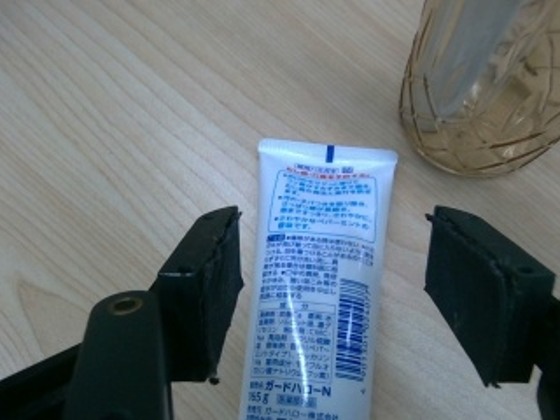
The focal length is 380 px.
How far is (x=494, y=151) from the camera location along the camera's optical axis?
5.85 inches

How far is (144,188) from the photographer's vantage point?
179 millimetres

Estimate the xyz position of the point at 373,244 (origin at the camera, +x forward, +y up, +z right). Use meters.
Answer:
(0.145, -0.013, 0.036)

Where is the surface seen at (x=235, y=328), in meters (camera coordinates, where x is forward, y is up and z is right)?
(0.154, -0.047, -0.018)

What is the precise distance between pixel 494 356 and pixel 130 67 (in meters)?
0.208

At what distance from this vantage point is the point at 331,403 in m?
0.121

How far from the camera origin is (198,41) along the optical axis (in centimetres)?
20.9

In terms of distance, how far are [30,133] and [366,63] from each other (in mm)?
173

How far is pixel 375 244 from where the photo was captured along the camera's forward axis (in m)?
0.146

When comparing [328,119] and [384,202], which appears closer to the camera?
[384,202]

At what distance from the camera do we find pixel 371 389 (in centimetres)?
12.8

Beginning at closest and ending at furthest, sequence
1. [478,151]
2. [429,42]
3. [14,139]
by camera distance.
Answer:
[429,42] → [478,151] → [14,139]

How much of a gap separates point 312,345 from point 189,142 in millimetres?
113

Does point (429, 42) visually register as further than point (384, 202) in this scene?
No

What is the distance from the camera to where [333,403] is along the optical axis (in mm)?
121

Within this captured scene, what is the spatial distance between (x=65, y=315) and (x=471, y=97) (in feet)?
0.584

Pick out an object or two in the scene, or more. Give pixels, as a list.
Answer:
- toothpaste tube (322, 263)
- glass cup (534, 79)

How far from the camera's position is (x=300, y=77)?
19.5 centimetres
